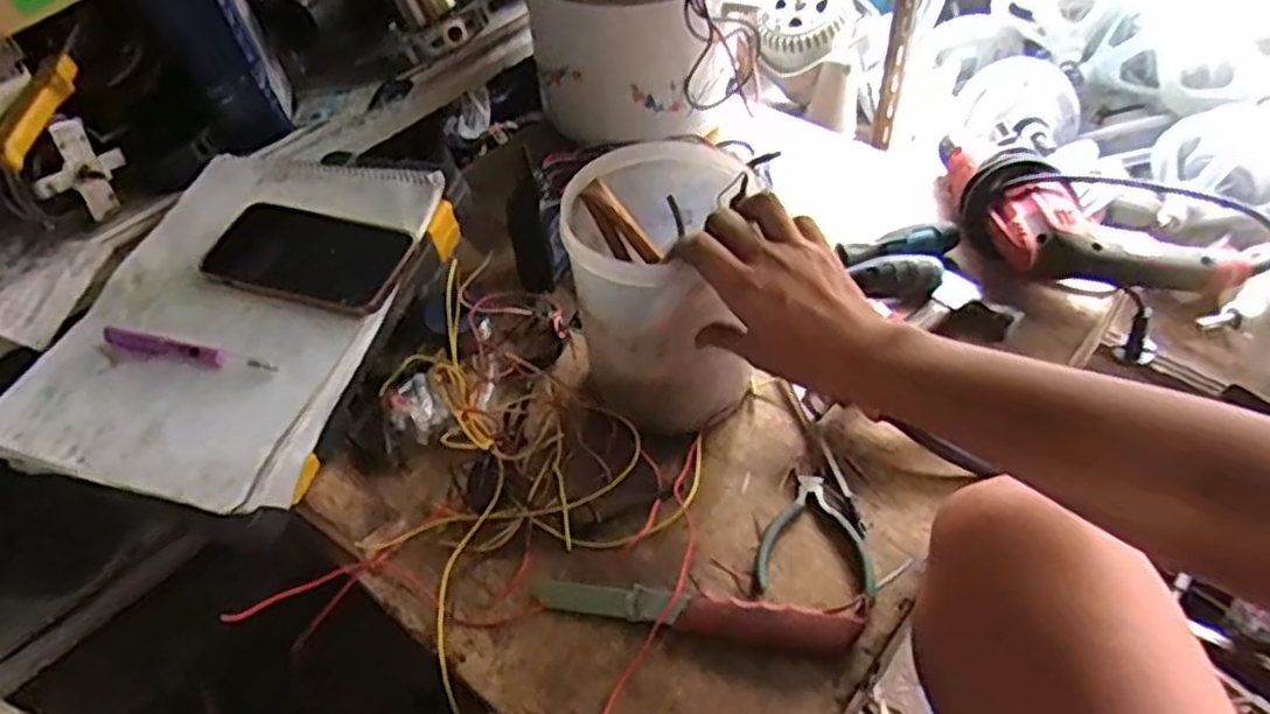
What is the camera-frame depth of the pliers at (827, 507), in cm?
57.8
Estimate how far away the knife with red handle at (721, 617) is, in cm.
54.1
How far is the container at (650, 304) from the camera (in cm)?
61.6
